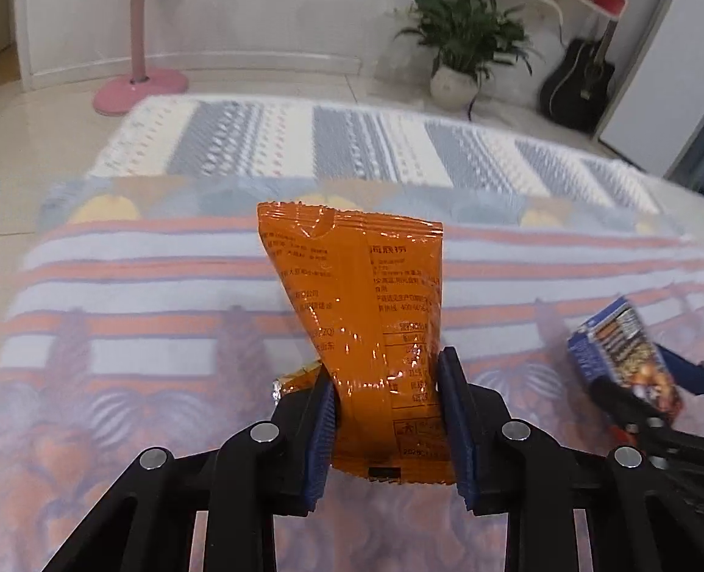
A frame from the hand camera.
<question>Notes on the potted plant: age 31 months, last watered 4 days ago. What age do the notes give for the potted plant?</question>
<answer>The notes give the plant's age as 31 months.</answer>
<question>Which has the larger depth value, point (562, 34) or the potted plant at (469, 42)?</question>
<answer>Point (562, 34).</answer>
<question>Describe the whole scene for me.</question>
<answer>Black gripper jaws are in the foreground above a surface covered with striped and patterned fabric, with a shiny packet between them and a colourful printed package near another dark gripper on the right. Behind the fabric is a pale floor with a potted plant, a guitar leaning near the wall and a pink pole on a round base.</answer>
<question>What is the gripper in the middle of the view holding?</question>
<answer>A shiny orange packet</answer>
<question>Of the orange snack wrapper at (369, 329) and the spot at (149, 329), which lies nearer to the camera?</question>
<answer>The orange snack wrapper.</answer>
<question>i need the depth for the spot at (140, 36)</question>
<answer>About 0.898m.</answer>
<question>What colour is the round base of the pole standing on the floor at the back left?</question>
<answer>The round base is pink.</answer>
